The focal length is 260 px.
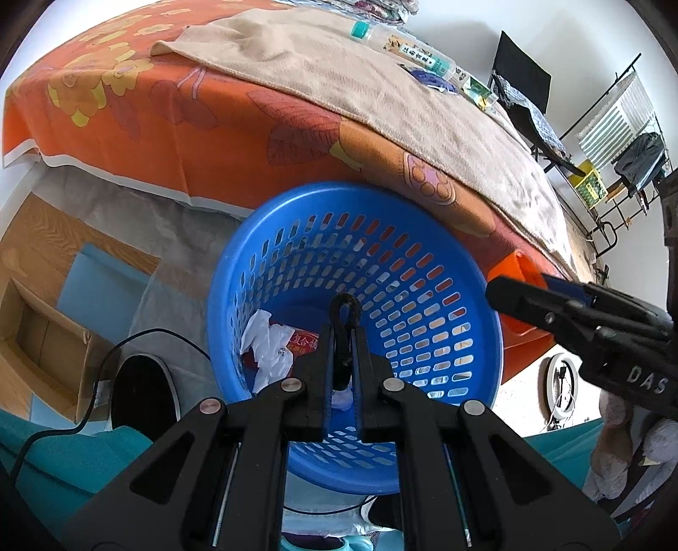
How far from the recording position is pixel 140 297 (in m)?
0.326

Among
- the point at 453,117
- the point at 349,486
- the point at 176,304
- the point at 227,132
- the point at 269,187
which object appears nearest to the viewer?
the point at 349,486

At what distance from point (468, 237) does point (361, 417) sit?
0.717 feet

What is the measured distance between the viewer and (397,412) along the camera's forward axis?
68 mm

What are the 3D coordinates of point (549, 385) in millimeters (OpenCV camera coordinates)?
(684, 386, 580)

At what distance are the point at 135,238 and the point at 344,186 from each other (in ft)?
1.303

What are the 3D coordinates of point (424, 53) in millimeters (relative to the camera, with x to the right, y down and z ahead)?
(136, -347, 300)

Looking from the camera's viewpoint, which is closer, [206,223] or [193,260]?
[193,260]

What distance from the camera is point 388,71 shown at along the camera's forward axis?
0.850 ft

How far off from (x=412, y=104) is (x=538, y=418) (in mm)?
892

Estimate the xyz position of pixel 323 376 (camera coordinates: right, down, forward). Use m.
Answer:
(-0.006, 0.037, 0.083)

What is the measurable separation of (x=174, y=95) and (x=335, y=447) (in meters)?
0.343

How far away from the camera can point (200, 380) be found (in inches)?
12.29

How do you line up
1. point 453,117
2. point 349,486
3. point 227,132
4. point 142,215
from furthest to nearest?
point 142,215 → point 453,117 → point 227,132 → point 349,486

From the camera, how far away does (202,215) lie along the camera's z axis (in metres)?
0.428

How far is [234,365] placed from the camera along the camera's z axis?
12.7 cm

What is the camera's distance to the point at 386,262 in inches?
12.17

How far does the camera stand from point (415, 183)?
0.186 m

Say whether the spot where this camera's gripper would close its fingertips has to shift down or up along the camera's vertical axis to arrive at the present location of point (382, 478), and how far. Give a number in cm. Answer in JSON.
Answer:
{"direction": "down", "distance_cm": 9.6}

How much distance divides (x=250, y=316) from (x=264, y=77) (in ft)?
0.854

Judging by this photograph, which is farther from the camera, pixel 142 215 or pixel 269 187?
pixel 142 215

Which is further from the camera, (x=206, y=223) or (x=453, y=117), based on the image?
(x=206, y=223)

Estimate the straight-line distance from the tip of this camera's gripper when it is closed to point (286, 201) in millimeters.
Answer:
110

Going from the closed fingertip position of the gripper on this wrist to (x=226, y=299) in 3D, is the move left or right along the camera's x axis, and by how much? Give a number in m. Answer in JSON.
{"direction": "left", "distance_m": 0.065}

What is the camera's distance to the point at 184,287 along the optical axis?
364 millimetres

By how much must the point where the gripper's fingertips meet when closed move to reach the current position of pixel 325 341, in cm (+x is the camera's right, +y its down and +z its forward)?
(-0.6, -0.5, -2.8)

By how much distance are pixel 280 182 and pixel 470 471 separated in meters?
0.252
